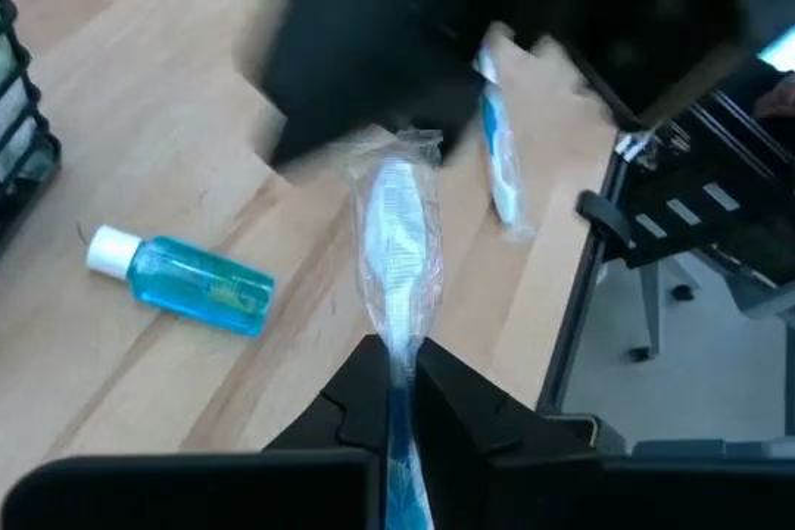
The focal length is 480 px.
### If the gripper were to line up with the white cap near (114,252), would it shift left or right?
The answer is left.

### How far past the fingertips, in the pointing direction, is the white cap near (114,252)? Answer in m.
Estimated 0.117 metres.

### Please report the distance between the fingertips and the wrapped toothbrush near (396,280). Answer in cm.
roughly 1.7 centimetres

